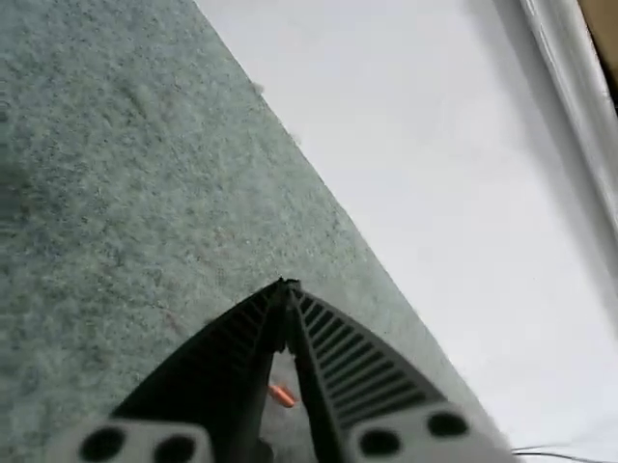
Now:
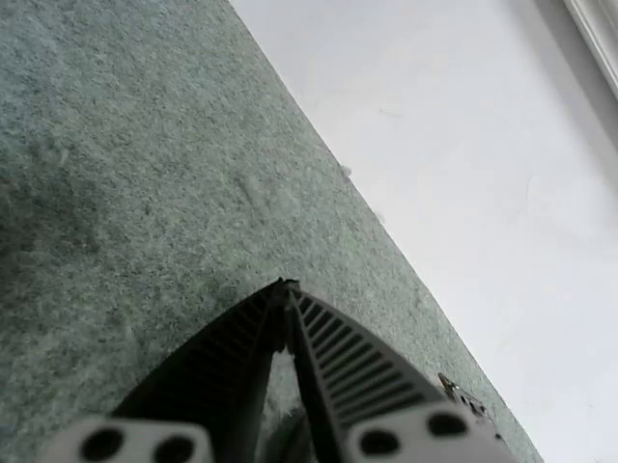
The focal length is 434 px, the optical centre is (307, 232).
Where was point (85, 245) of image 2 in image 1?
out of view
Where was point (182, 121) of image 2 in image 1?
[48, 14]
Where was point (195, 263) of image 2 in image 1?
[75, 182]
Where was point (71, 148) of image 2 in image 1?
out of view
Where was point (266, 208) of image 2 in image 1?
[162, 124]
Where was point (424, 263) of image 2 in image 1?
[342, 186]
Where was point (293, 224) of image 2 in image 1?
[197, 142]
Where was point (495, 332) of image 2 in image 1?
[409, 250]
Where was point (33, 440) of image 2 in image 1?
out of view
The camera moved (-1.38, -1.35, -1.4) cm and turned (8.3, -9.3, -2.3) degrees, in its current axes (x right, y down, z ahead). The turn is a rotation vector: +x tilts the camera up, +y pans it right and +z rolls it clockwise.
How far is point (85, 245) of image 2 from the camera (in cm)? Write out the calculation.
Same point in image 1: out of view, so can't triangulate
Depth ≈ 19.7 cm
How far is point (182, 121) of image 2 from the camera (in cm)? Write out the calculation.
Same point in image 1: (48, 14)
Lens distortion: small
Corrected for the turn = (48, 14) rotated by (-8.3, 9.3, 2.3) degrees = (154, 93)
Parallax in x = 154 - 182 = -28 px
Pixels from centre = 154 - 307 = -153 px
Depth = (focal length · move right - pixels from centre · move ahead) / parallax = (434 · (-1.38) - (-153) · (-1.4)) / (-28) = (-598.92 - 214.2) / (-28) = -813.12 / (-28) = 29.0 cm
